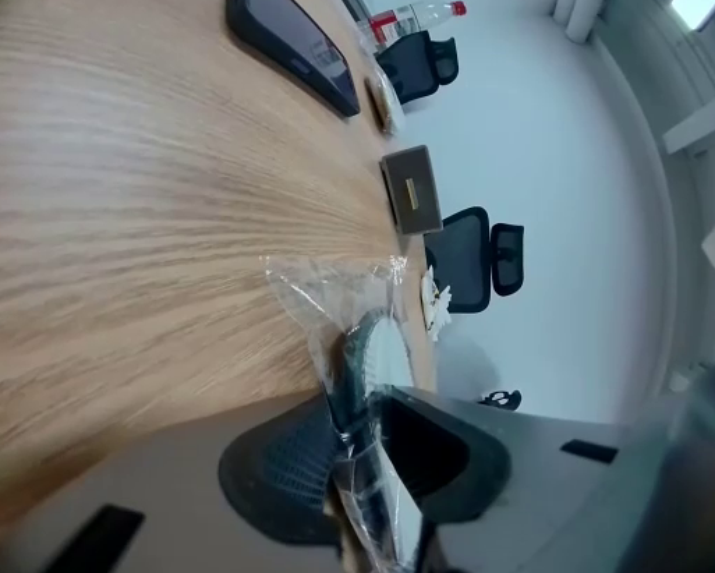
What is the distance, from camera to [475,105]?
3.651 feet

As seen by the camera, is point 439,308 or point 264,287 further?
point 439,308

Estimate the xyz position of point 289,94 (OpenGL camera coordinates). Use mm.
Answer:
(-41, 117, -98)

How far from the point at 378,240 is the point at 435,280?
2.703ft

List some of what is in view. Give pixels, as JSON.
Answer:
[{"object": "clear plastic bag", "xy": [324, 286]}, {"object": "slipper", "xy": [386, 349]}]

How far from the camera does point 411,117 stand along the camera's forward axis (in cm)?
129.5

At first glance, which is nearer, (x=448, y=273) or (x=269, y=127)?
(x=269, y=127)

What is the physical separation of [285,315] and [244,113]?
0.307 feet

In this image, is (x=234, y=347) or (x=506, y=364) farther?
(x=506, y=364)

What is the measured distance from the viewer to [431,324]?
0.50 meters

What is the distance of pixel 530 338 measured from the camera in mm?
1219

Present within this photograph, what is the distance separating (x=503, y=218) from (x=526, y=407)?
1438mm

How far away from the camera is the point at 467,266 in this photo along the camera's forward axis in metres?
0.93

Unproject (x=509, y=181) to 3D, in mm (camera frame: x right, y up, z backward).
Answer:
(1012, 696, -1147)

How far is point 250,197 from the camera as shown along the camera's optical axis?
0.08 meters

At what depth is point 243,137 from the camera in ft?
0.24

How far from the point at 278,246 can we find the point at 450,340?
1.57 meters

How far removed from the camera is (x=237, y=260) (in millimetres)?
70
